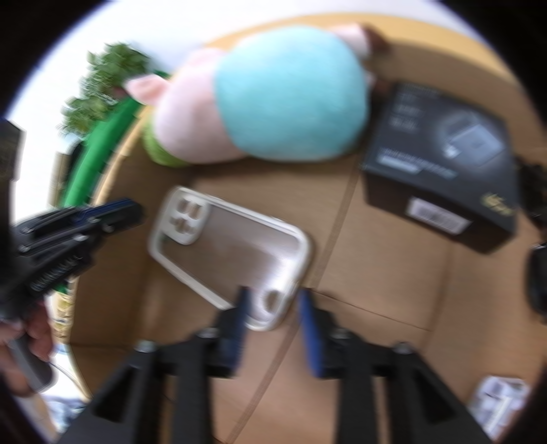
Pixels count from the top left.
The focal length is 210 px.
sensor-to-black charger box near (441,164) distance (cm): 8
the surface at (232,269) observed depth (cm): 15
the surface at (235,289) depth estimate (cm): 15
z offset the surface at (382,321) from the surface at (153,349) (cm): 4
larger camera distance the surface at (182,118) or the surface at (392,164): surface at (182,118)
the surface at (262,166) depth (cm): 17
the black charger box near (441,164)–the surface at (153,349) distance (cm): 16
